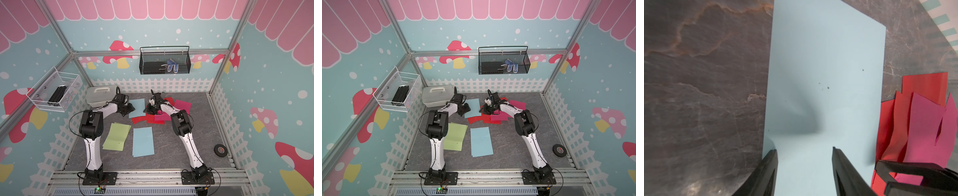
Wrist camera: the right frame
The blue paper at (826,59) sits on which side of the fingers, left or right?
Right.
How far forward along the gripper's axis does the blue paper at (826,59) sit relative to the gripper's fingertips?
5.3 cm.
